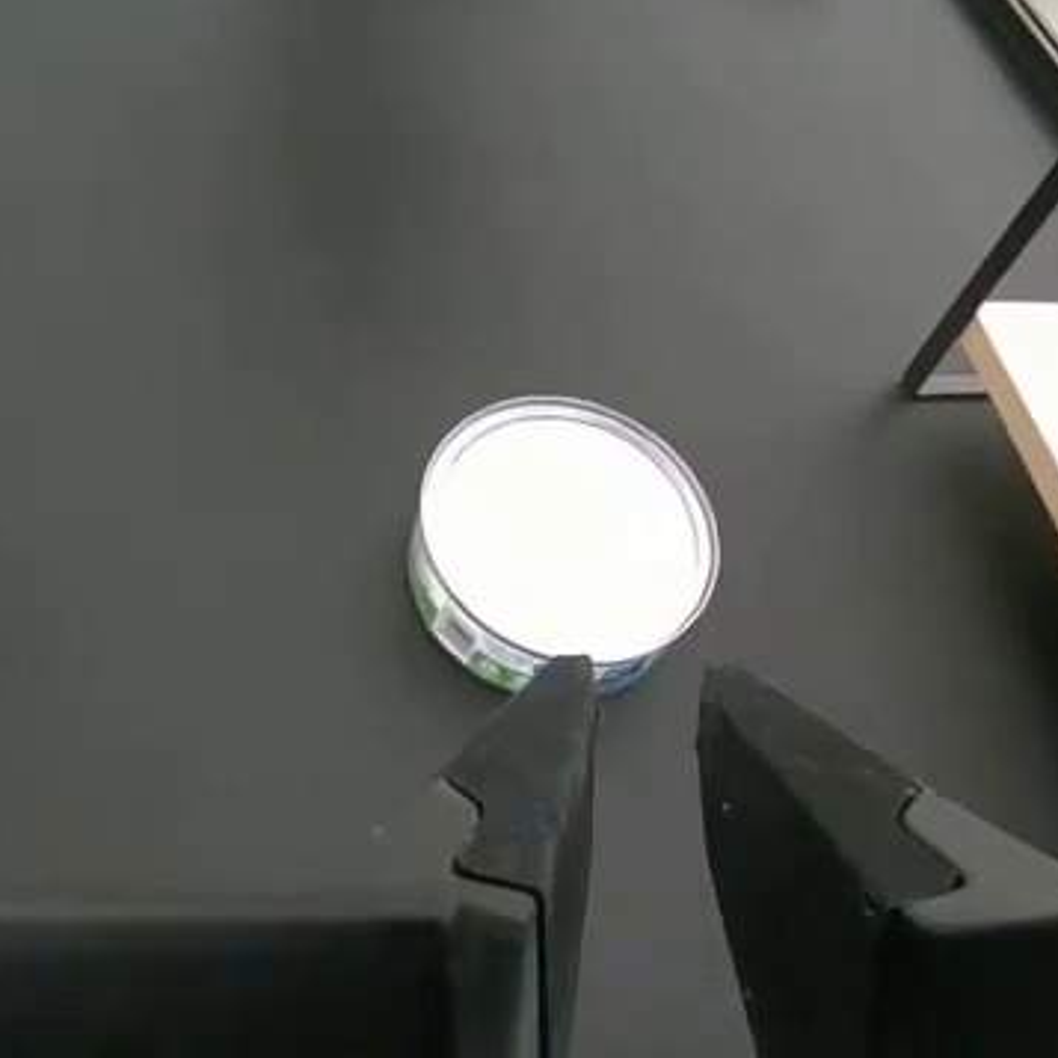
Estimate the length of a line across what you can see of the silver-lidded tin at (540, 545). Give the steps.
Physical size ≈ 8.6 cm
Edges: (410, 545), (718, 545)
Size in pixels = 718 - 410 = 308 px
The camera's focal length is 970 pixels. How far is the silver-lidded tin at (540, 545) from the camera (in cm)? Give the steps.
Depth = focal length * physical size / size in pixels = 970 * 8.6 / 308 = 27.1 cm
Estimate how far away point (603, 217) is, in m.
0.386
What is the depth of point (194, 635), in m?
0.255
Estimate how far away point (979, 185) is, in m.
0.475
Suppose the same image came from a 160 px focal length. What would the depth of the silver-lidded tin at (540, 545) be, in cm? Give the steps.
Depth = focal length * physical size / size in pixels = 160 * 8.6 / 308 = 4.5 cm
